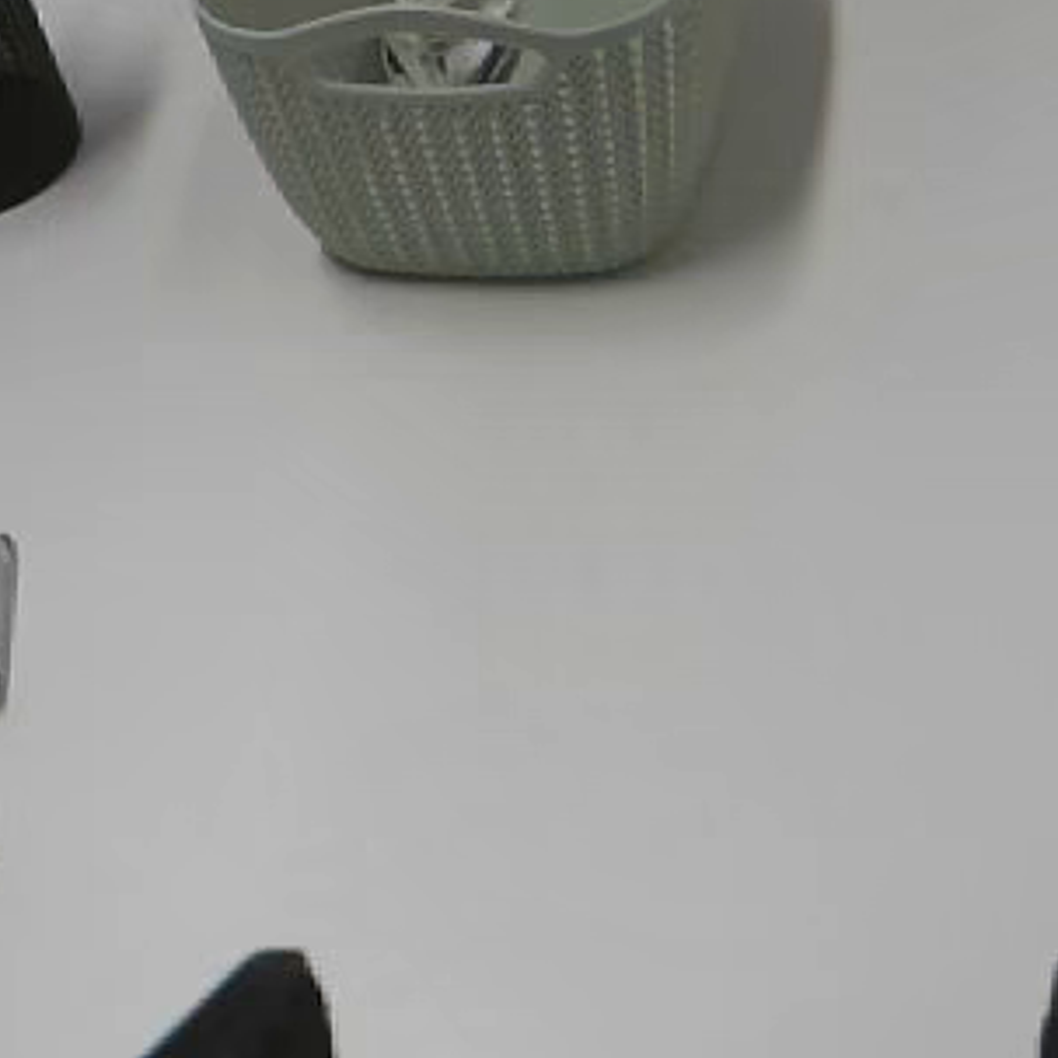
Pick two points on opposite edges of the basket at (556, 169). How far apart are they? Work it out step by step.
True size ≈ 13.8 cm
Edges: (239, 109), (717, 109)
Size in pixels = 717 - 239 = 478 px
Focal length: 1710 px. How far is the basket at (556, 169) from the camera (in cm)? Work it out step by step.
Depth = focal length × true size / size in pixels = 1710 × 13.8 / 478 = 49.4 cm
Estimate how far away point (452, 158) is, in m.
0.487
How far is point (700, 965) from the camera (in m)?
0.378
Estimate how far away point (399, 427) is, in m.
0.496
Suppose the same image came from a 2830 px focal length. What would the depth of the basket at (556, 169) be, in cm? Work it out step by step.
Depth = focal length × true size / size in pixels = 2830 × 13.8 / 478 = 81.7 cm
